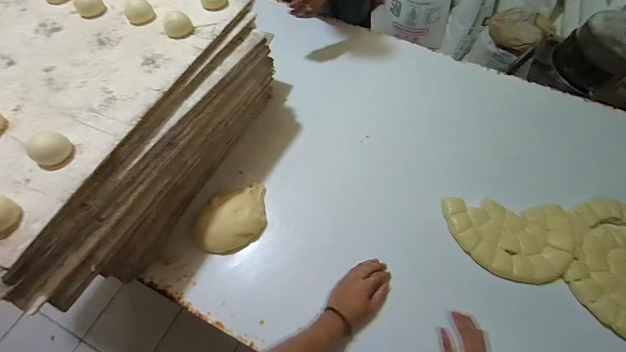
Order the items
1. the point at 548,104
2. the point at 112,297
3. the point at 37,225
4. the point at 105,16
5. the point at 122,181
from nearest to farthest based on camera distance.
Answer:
the point at 37,225, the point at 122,181, the point at 105,16, the point at 548,104, the point at 112,297

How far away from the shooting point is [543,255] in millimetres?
631

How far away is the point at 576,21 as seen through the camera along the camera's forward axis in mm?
1617

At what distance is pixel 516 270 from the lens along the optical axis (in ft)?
2.024

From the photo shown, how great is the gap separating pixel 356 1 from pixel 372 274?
38.55 inches

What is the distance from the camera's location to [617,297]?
60.5cm

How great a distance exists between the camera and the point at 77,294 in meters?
0.418

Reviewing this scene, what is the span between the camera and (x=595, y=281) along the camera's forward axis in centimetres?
62.2

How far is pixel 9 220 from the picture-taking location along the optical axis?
0.345 metres

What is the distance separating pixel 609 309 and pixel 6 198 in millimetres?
1061

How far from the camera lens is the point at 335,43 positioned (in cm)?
97.4

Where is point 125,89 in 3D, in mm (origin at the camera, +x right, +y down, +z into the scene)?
(-299, -138, 457)

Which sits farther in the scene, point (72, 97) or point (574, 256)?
point (574, 256)

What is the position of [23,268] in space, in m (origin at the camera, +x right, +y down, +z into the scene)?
(-0.361, 0.115, 0.356)

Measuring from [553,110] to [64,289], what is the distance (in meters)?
1.456

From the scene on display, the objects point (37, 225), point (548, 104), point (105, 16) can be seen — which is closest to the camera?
point (37, 225)

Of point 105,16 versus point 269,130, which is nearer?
point 105,16

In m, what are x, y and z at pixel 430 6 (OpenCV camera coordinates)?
(0.754, -1.092, 1.838)

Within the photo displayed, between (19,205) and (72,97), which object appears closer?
(19,205)

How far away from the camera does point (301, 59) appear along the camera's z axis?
0.978 metres

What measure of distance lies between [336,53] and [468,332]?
874mm

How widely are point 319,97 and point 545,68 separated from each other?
917mm

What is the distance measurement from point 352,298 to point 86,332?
1.434 m
